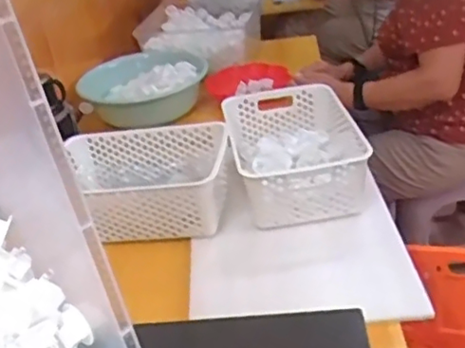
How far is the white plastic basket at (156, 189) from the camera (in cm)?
106.8
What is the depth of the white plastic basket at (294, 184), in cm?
109.2
